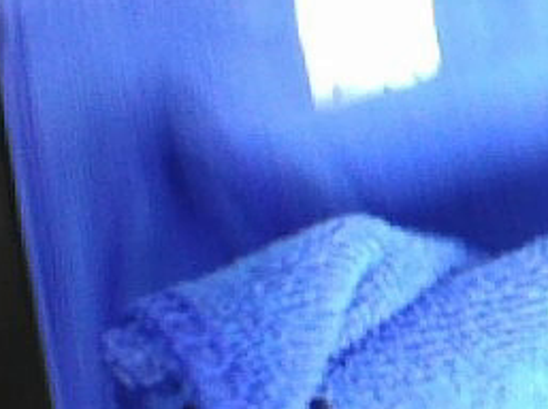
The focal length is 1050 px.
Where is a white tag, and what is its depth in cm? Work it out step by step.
Position in the image: (365, 7)
Opposite edges: (298, 18), (433, 1)
Apparent span = √((433 - 298)² + (18 - 1)²) = 136 px
Physical span ≈ 2.6 cm
Depth = focal length × physical span / apparent span = 1050 × 2.6 / 136 = 20.1 cm
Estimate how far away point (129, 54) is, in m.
0.180
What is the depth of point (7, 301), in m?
0.178
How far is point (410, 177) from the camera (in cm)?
19.1
